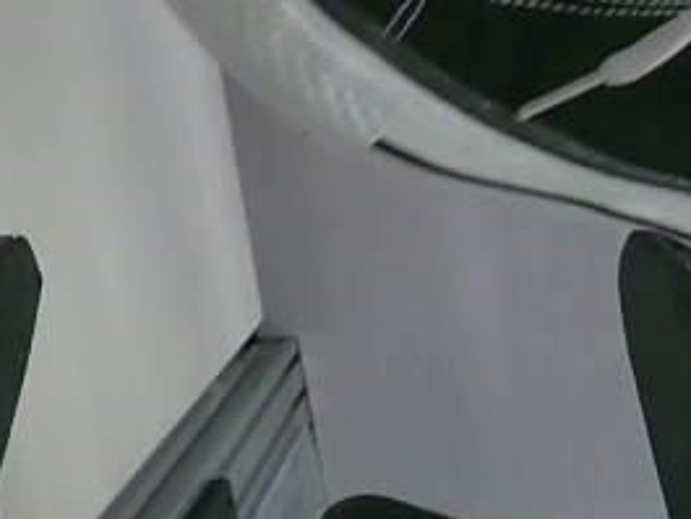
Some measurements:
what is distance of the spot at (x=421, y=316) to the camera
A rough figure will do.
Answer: 81 centimeters
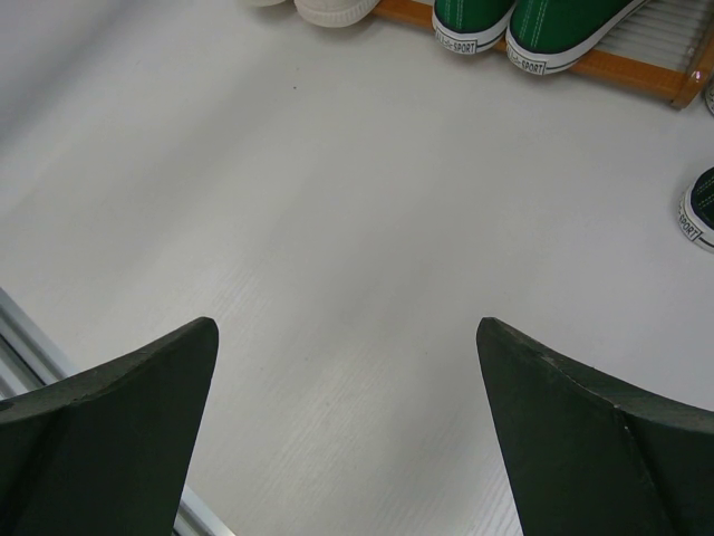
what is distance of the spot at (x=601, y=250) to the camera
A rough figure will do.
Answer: 33 centimeters
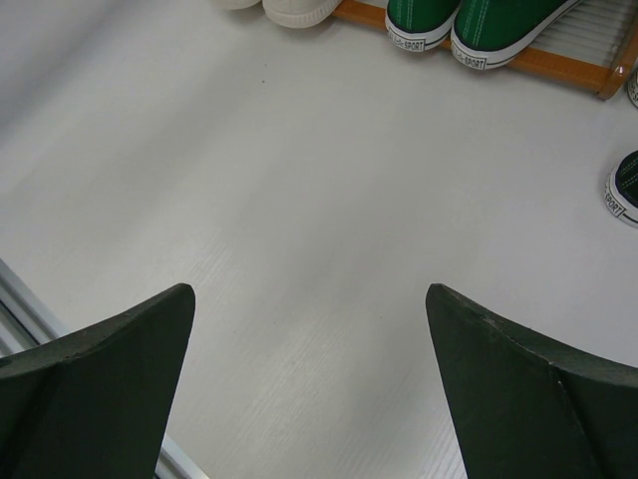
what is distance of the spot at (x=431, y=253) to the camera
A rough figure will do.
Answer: 34 centimeters
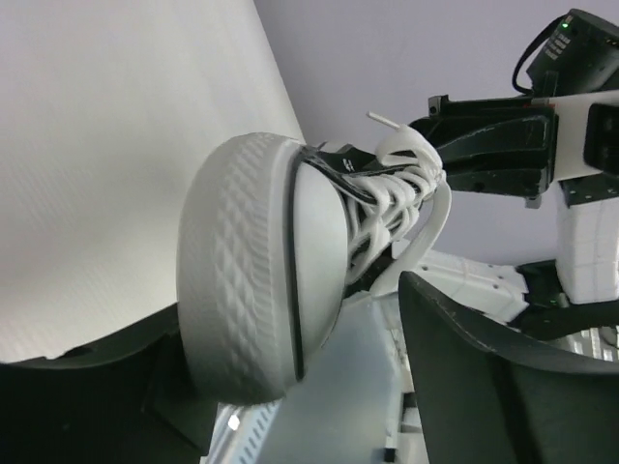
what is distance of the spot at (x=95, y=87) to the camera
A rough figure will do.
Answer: 31 centimeters
